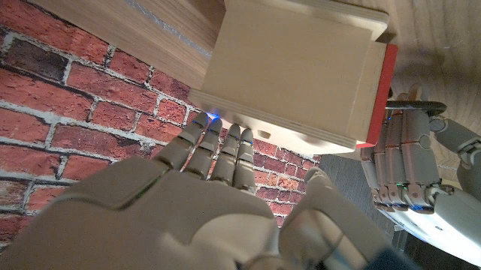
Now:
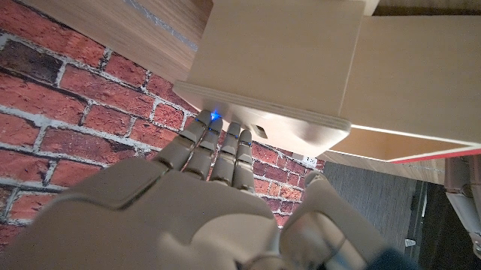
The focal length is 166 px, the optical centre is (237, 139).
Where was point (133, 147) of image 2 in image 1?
[139, 141]
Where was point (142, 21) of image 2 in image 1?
[150, 25]
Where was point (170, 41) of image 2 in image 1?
[177, 43]
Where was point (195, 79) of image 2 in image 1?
[208, 92]
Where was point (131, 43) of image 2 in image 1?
[138, 43]
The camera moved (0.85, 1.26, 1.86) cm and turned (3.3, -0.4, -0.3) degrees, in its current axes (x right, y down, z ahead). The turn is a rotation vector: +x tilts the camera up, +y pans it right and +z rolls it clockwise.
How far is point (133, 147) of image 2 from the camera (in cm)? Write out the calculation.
Match in image 1: (139, 141)
Lens distortion: small
Corrected for the turn = (139, 141) rotated by (-3.3, 0.4, 0.3) degrees = (140, 150)
Disparity in x = 140 - 133 = 7 px, too small to triangulate
Estimated depth ≈ 47.9 cm
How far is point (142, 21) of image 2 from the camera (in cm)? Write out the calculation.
Match in image 1: (150, 25)
Lens distortion: small, but non-square pixels can throw off triangulation
Estimated depth ≈ 22.7 cm
